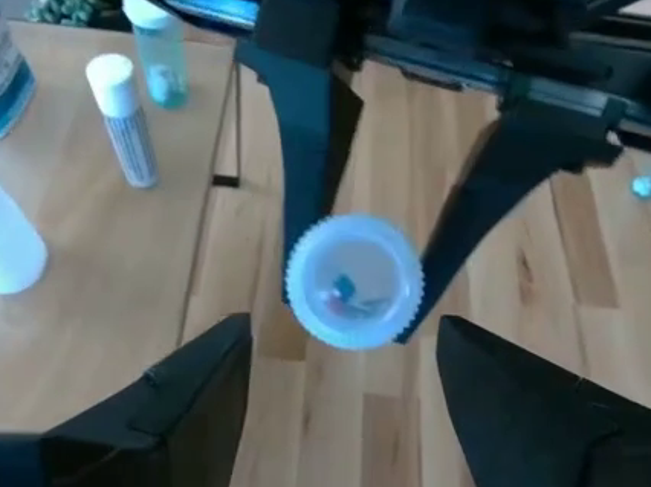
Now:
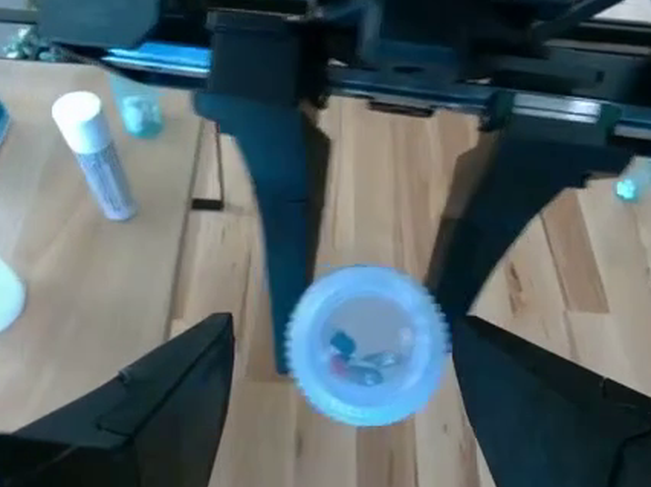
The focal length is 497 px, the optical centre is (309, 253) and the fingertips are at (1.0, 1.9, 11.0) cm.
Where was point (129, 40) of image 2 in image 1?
out of view
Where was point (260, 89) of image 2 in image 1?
[298, 47]
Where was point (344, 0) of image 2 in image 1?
out of view
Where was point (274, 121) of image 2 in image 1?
[307, 77]
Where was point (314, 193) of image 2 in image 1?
[338, 147]
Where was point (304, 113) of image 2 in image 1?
[336, 75]
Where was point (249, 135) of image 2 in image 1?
[283, 87]
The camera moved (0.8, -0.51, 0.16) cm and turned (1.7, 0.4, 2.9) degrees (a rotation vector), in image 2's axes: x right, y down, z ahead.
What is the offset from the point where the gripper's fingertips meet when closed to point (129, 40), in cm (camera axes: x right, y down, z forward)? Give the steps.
Match in image 1: out of view, so can't triangulate
Depth ~ 12.9 cm
Right of the camera = (x - centre x) * depth / focal length = (129 - 309) * 12.9 / 497 = -4.7 cm
Down from the camera = (y - centre y) * depth / focal length = (40 - 253) * 12.9 / 497 = -5.5 cm
Offset = (right, down, depth) - fingertips = (-4.7, -5.5, 12.9) - (1.0, 1.9, 11.0) = (-5.7, -7.4, 1.9) cm
Between the fingers? no
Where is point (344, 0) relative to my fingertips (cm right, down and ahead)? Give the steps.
Match in image 1: out of view, so can't triangulate
Depth ~ 12.7 cm
Right of the camera = (x - centre x) * depth / focal length = (344 - 309) * 12.7 / 497 = 0.9 cm
Down from the camera = (y - centre y) * depth / focal length = (0 - 253) * 12.7 / 497 = -6.5 cm
Offset = (right, down, depth) - fingertips = (0.9, -6.5, 12.7) - (1.0, 1.9, 11.0) = (-0.1, -8.4, 1.7) cm
Between the fingers? no
